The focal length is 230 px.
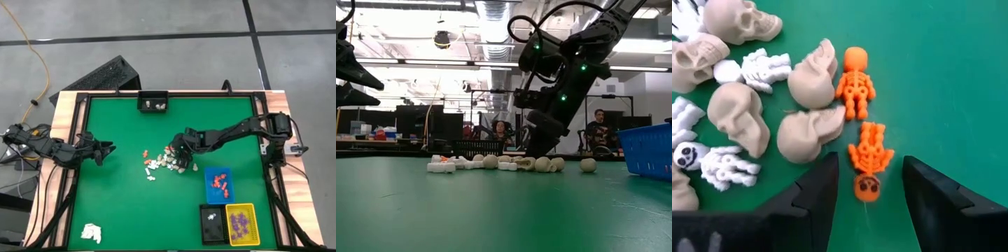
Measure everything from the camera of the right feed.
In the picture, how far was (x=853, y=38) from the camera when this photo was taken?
11.2 cm

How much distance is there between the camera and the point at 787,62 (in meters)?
0.102

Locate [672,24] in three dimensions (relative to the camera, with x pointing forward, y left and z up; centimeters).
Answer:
(10.1, 7.4, 4.5)

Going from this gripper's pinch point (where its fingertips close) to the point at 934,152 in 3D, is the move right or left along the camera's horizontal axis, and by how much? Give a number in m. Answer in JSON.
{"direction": "right", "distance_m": 0.030}

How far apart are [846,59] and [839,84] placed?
0.039ft

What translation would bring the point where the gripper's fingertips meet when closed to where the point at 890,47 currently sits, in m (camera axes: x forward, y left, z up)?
(0.004, -0.012, 0.058)

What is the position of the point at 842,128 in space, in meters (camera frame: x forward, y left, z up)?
(0.098, -0.001, -0.001)

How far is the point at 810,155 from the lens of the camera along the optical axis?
9.1cm

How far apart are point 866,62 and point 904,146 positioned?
42 mm

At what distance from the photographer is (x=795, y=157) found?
89 mm

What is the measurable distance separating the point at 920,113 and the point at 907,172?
0.032m

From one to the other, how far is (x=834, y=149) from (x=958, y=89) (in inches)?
2.70

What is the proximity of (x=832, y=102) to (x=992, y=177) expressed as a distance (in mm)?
83

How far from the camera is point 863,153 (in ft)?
0.315

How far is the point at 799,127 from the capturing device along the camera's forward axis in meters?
0.088

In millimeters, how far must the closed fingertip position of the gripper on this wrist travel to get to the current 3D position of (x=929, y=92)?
46

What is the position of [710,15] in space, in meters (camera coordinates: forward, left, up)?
(0.094, 0.053, 0.046)

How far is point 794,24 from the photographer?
0.112 metres

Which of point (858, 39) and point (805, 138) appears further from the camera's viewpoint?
point (858, 39)

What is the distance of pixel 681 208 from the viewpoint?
0.274 feet

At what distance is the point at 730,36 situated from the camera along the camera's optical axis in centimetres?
10.0

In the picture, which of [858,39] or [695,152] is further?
[858,39]

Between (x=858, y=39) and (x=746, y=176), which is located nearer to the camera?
(x=746, y=176)
